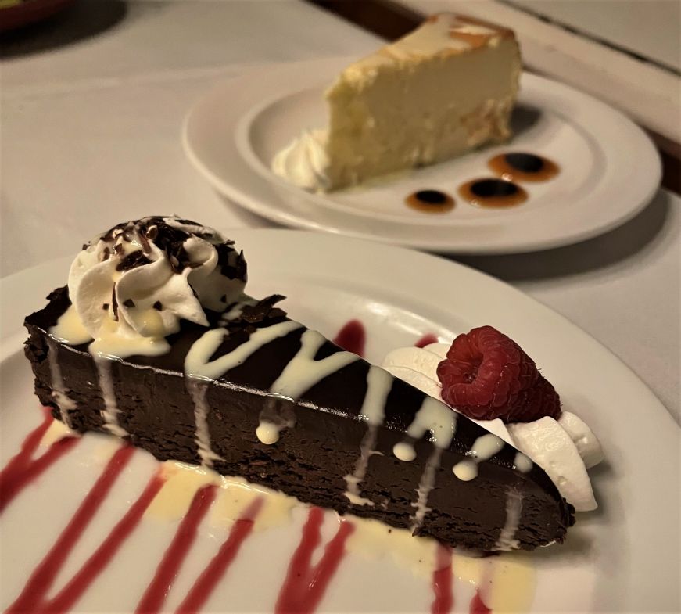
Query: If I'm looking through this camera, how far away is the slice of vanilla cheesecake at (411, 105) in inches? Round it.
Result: 15 inches
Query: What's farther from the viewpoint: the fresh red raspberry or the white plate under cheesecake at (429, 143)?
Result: the white plate under cheesecake
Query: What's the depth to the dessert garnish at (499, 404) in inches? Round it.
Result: 9 inches
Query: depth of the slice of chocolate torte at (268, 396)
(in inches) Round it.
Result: 9 inches
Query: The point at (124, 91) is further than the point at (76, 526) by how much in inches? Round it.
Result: 7 inches
